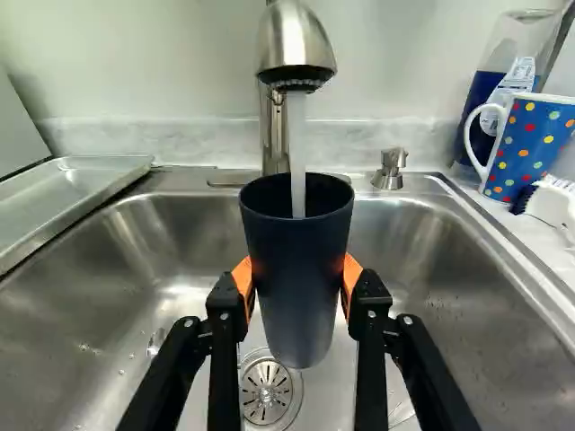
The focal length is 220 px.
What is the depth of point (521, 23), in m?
0.294
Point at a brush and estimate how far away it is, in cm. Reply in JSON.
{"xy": [543, 203], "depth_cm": 28.7}
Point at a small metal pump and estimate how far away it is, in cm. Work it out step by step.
Position in the image: (389, 170)
Opposite edges: (385, 190), (392, 148)
Span in pixels = √((392 - 385)² + (190 - 148)²) = 43 px
True span ≈ 6.7 cm
Distance from the camera = focal length × true span / span in pixels = 220 × 6.7 / 43 = 34.3 cm
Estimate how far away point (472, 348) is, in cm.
25.3
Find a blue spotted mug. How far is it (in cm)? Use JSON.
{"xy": [529, 143], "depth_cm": 27.2}
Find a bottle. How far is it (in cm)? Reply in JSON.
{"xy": [485, 89], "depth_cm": 32.0}
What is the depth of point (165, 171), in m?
0.430
